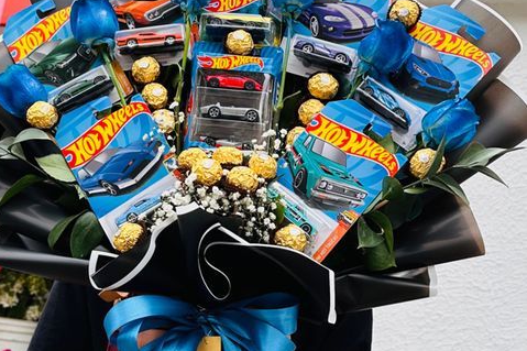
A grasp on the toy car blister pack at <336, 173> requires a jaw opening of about 0.102 metres.
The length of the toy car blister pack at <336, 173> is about 0.159 metres.
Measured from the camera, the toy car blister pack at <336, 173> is 1.074 metres away.
